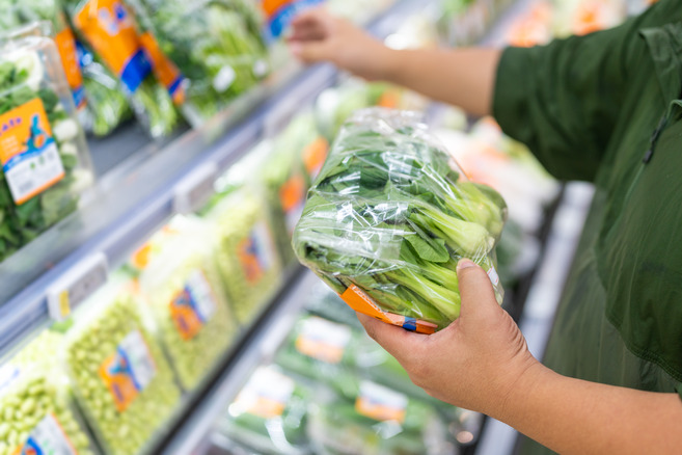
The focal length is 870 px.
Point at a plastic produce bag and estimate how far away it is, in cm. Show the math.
Position in the image: (397, 222)
Edges: (349, 121), (444, 326)
Apparent size = √((444 − 349)² + (326 − 121)²) = 226 px
Actual size ≈ 19.2 cm
Distance from the camera = focal length × actual size ÷ apparent size = 870 × 19.2 ÷ 226 = 73.9 cm
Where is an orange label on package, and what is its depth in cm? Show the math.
Position in the image: (382, 315)
Edges: (341, 294), (433, 332)
Apparent size = √((433 − 341)² + (332 − 294)²) = 100 px
Actual size ≈ 8.4 cm
Distance from the camera = focal length × actual size ÷ apparent size = 870 × 8.4 ÷ 100 = 73.1 cm
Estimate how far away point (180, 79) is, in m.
1.082
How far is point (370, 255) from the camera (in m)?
0.712
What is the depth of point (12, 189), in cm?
80.0
